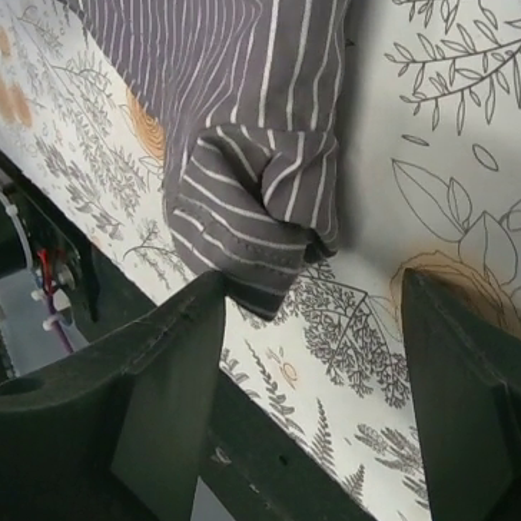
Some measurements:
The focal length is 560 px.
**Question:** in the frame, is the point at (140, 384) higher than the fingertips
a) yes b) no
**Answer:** b

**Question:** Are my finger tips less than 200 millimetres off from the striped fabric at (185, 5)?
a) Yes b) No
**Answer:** a

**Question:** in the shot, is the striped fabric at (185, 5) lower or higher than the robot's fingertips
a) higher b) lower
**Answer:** a

